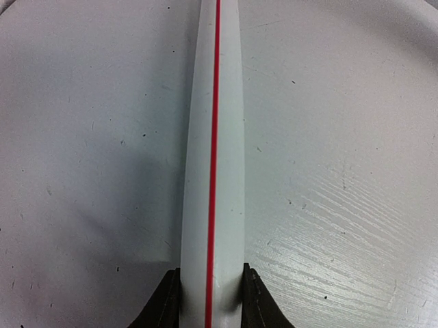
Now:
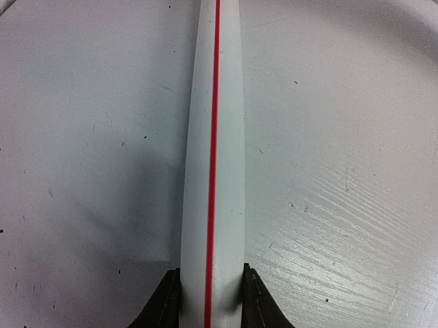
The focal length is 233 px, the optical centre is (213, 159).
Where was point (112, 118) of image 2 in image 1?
[111, 117]
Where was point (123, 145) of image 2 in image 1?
[122, 143]
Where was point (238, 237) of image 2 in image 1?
[237, 234]
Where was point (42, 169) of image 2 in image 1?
[40, 167]
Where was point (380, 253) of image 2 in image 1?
[378, 250]
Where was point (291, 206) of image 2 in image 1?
[289, 203]
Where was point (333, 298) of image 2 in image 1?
[332, 295]
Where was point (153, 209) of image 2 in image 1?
[152, 206]
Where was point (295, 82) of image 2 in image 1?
[293, 82]
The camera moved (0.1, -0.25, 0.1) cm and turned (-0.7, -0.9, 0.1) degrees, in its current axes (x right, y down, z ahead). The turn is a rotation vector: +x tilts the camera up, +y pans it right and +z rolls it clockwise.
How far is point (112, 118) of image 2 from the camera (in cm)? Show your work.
In image 1: (111, 117)
Lens distortion: too large to triangulate
Estimated depth ~ 12.7 cm
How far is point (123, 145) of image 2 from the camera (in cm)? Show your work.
In image 1: (122, 143)
Lens distortion: too large to triangulate
Estimated depth ~ 12.1 cm
